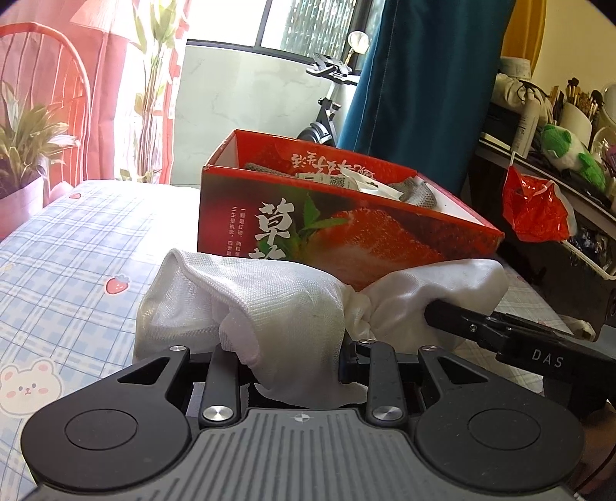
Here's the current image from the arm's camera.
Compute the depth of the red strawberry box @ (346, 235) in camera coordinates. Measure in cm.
23.7

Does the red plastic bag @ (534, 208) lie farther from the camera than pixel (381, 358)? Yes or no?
Yes.

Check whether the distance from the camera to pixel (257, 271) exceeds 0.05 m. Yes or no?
Yes.

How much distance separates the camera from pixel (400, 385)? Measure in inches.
2.7

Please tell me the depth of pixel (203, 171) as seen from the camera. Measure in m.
0.196

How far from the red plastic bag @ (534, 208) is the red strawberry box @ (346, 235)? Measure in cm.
43.0

